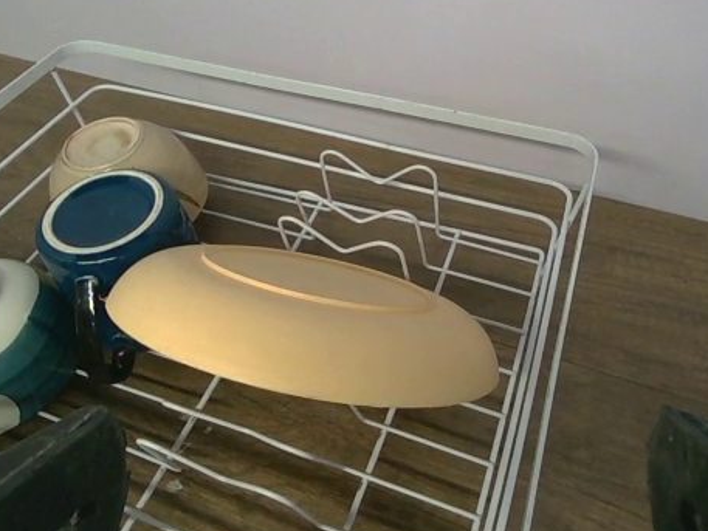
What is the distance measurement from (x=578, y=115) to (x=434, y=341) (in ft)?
0.88

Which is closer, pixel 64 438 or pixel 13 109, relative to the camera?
pixel 64 438

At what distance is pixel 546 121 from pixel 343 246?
0.610 feet

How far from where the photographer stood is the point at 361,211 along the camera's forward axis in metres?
0.49

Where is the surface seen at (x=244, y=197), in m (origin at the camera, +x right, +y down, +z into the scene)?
(-0.092, -0.058, 0.508)

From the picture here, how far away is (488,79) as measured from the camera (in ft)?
1.48

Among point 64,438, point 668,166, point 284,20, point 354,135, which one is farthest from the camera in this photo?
point 354,135

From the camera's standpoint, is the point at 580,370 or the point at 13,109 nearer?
the point at 580,370

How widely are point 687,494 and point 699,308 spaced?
0.39 metres

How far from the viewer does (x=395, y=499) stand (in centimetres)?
34.7

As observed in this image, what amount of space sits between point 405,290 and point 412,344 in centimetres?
6.1

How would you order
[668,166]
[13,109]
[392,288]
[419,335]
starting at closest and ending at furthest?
[419,335] → [392,288] → [668,166] → [13,109]

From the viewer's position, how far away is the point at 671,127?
422 mm

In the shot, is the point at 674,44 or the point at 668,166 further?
the point at 668,166

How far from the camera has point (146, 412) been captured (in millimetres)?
389

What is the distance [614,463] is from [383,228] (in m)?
0.23

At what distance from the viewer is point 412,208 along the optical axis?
0.49 metres

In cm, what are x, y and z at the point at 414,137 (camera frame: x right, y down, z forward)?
(5.3, -11.3, 52.4)

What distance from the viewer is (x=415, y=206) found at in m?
0.49

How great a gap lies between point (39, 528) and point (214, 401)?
0.32m

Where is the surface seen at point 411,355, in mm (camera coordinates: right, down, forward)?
(24, 36, 249)

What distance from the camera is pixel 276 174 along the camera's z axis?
20.64 inches

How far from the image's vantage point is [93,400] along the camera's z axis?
15.62 inches
